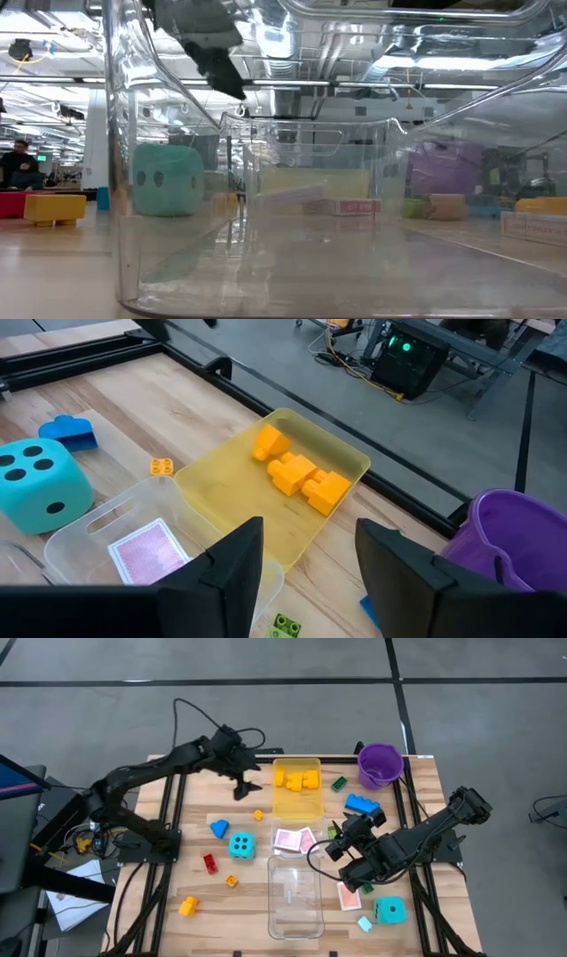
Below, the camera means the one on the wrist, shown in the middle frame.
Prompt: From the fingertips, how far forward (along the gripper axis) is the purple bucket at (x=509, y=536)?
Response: 10.1 inches

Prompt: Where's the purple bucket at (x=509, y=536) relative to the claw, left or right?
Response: right

